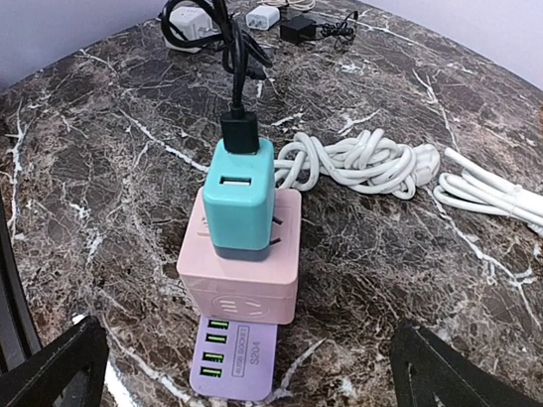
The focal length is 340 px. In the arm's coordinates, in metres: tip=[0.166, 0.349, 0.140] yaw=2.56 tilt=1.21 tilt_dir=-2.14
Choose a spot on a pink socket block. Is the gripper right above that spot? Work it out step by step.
Pink socket block: pixel (233, 290)
Going straight down, the gripper lands at: (260, 385)
Offset right in the picture ≈ -0.012 m
Offset up in the picture ≈ 0.041 m
Picture right, in the arm's axes = (cos(yaw), sin(yaw)) = (cos(2.56), sin(2.56)) = (-0.836, 0.549)
Picture up, in the arm's axes = (-sin(yaw), cos(yaw)) = (-0.549, -0.836)
Move = offset right · picture right + offset up · picture up = -0.012 · (-0.836, 0.549) + 0.041 · (-0.549, -0.836) = (-0.012, -0.041) m
New position = tip + move = (0.166, 0.349) + (-0.012, -0.041) = (0.154, 0.308) m
Length of the move = √((-0.012)² + (-0.041)²) = 0.043 m
Lined up (within 0.02 m)? 0.043 ≥ 0.02, so no
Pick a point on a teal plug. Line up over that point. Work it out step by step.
Teal plug: pixel (240, 179)
Going straight down, the gripper lands at: (260, 385)
Offset right in the picture ≈ -0.004 m
Offset up in the picture ≈ 0.064 m
Picture right, in the arm's axes = (cos(yaw), sin(yaw)) = (cos(2.56), sin(2.56)) = (-0.836, 0.549)
Picture up, in the arm's axes = (-sin(yaw), cos(yaw)) = (-0.549, -0.836)
Move = offset right · picture right + offset up · picture up = -0.004 · (-0.836, 0.549) + 0.064 · (-0.549, -0.836) = (-0.032, -0.056) m
New position = tip + move = (0.166, 0.349) + (-0.032, -0.056) = (0.134, 0.293) m
Length of the move = √((-0.032)² + (-0.056)²) = 0.064 m
Lined up already (within 0.02 m)? 0.064 ≥ 0.02, so no
